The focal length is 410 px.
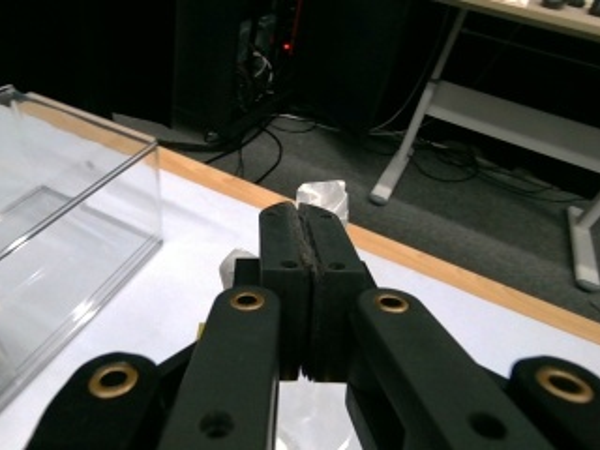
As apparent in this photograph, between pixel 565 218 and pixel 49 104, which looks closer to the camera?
pixel 49 104

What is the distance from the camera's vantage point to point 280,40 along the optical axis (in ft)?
6.11

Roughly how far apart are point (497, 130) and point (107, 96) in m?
1.52

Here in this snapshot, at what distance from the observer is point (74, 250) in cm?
25.6

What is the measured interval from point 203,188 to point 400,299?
1.271ft

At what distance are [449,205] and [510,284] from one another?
408 millimetres

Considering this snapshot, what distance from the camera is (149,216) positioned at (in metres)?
0.33

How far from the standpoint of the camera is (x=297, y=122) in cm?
200.6

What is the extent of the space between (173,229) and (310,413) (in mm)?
208

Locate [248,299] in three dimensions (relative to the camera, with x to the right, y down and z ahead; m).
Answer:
(-0.010, 0.014, 0.075)

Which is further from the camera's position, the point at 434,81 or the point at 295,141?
the point at 295,141

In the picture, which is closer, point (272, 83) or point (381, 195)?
point (381, 195)

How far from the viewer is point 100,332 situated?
0.29 metres

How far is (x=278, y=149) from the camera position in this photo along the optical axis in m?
1.80

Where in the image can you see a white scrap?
(325, 199)

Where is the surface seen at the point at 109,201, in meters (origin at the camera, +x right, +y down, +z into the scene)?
(-0.132, -0.016, 0.271)

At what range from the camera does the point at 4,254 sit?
0.649 feet

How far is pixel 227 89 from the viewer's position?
4.974 ft
